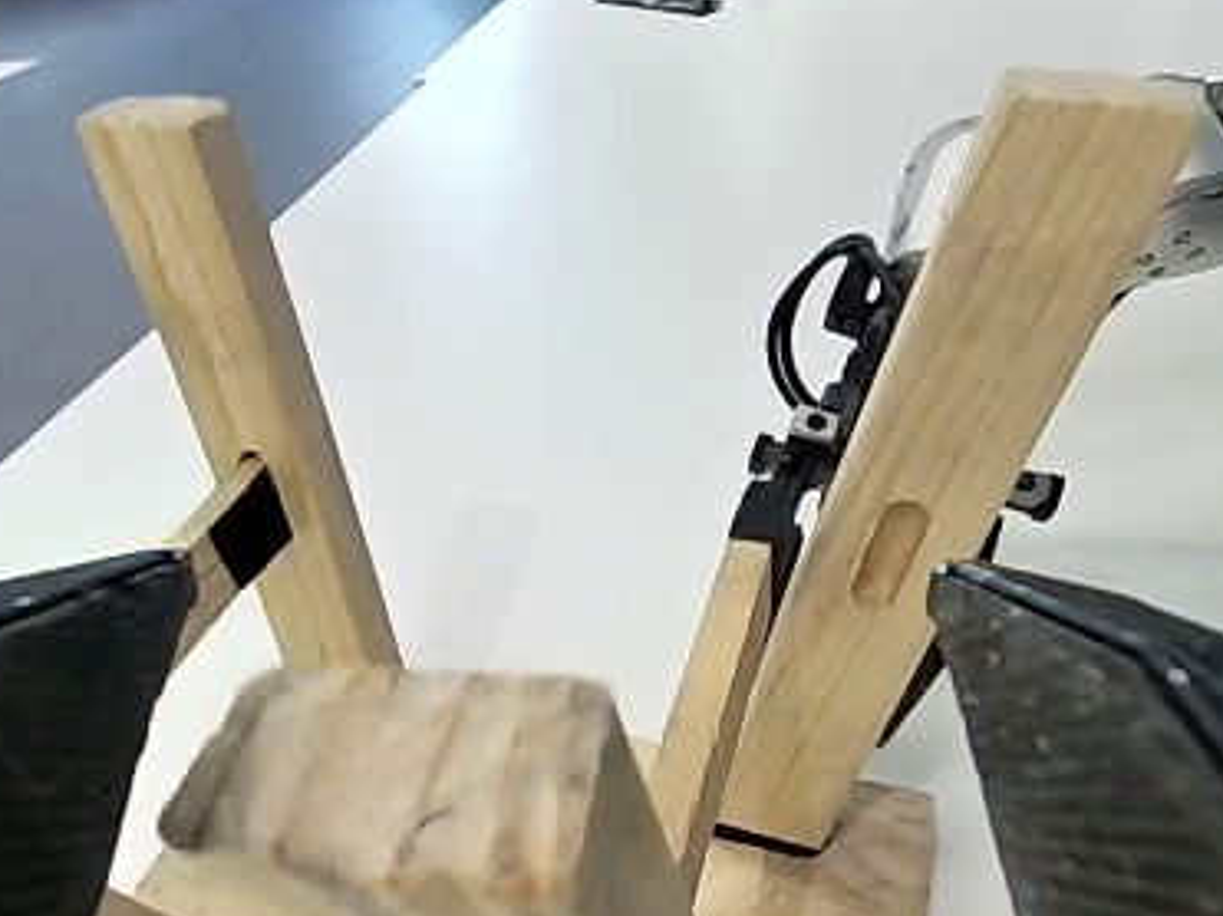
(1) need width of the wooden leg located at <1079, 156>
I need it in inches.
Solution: 1.3
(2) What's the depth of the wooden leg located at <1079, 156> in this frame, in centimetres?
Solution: 17.0
